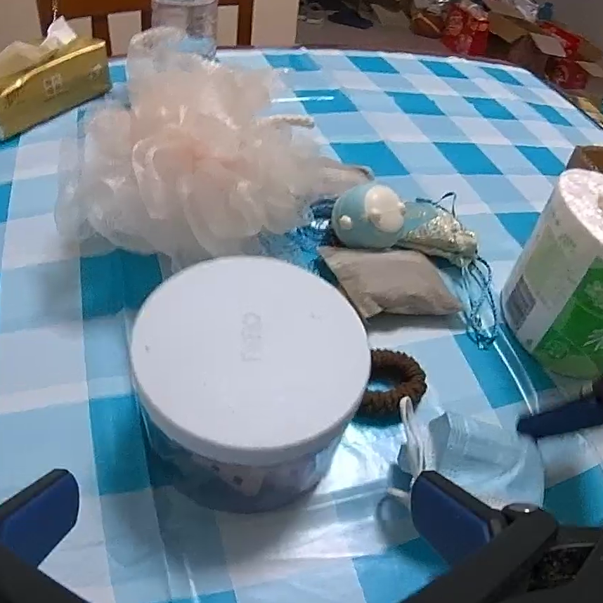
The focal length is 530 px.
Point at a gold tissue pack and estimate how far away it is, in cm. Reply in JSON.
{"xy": [30, 83], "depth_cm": 41.6}
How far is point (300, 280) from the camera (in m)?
0.236
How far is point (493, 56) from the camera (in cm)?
264.4
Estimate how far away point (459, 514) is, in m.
0.108
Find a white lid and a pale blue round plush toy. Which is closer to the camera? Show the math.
White lid: pixel (249, 353), depth ≈ 20.9 cm
Pale blue round plush toy: pixel (370, 214), depth ≈ 31.5 cm
Comparison: 20.9 < 31.5
Closer: white lid
